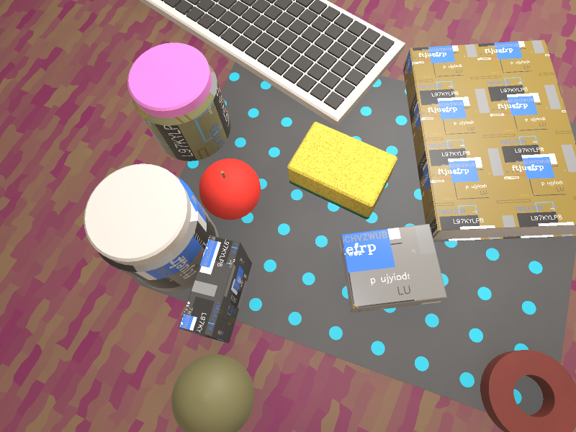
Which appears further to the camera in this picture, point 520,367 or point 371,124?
point 371,124

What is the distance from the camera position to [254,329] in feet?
1.309

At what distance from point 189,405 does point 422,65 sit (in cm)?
39.0

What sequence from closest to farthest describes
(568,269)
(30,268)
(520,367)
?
(520,367), (568,269), (30,268)

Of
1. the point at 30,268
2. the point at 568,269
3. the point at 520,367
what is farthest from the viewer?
the point at 30,268

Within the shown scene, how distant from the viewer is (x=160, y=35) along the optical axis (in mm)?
531

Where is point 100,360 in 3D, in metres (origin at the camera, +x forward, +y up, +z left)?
(0.397, -0.135, 0.175)

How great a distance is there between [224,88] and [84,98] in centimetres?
16.7

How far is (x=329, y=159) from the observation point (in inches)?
16.23

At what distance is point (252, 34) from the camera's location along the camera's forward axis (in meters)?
0.498

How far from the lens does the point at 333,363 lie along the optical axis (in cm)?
38.4

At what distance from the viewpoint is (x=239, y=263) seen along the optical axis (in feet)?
1.198

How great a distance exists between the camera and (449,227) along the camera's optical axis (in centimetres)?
38.3

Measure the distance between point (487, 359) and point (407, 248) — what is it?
119 mm

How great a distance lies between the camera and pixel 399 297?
1.220ft

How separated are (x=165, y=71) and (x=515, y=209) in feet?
1.122

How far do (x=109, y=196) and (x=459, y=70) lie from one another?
36.1 cm

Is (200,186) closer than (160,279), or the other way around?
(160,279)

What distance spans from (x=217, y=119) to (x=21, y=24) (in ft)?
1.116

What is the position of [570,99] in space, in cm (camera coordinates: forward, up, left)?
(46.5, 12.7, -30.8)

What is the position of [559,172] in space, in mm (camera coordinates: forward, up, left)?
(395, 40, -251)

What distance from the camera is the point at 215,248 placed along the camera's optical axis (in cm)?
35.0

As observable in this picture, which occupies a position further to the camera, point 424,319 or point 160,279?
point 424,319
